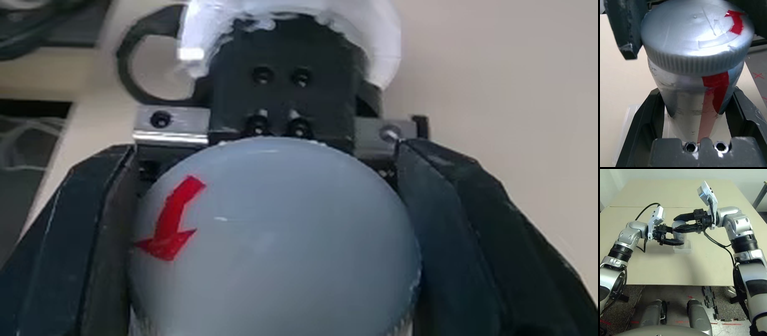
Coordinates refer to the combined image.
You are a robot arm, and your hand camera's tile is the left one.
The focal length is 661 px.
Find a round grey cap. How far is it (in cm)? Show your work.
Position in the image: (269, 263)
Edge pixels: (131, 289), (418, 289)
Size in the image = 418 - 131 = 287 px
True size ≈ 4.6 cm
Distance from the camera = focal length × true size / size in the image = 661 × 4.6 / 287 = 10.6 cm
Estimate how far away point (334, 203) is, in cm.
11.2
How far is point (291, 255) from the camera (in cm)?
10.4
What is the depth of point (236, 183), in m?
0.12
